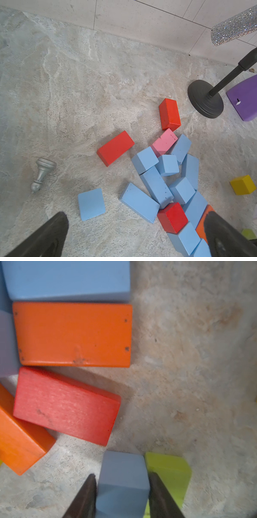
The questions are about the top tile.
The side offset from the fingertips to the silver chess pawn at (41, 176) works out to 0.122m to the left.
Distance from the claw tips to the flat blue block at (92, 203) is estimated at 0.102m.
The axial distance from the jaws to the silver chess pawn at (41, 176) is 0.080m.
